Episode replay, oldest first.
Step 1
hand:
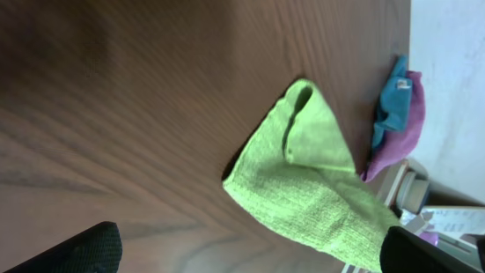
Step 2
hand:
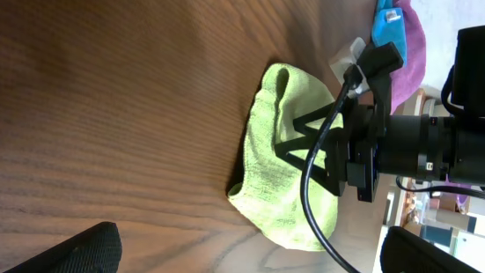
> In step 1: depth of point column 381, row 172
About 35 inches
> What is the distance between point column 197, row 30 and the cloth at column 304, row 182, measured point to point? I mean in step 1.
About 8 inches
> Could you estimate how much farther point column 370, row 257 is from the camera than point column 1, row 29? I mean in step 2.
About 28 inches
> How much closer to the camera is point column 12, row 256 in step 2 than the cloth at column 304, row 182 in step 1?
7 inches
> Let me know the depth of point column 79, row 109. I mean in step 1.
About 6 inches
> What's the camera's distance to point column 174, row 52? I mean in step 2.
About 8 inches
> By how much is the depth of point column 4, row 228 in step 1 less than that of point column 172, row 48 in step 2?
2 inches
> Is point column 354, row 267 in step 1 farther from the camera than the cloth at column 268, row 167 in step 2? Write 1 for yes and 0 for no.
1
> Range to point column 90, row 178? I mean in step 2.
About 7 inches
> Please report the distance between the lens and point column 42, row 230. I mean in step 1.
About 6 inches
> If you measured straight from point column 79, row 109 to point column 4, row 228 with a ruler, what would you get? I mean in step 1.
About 3 inches
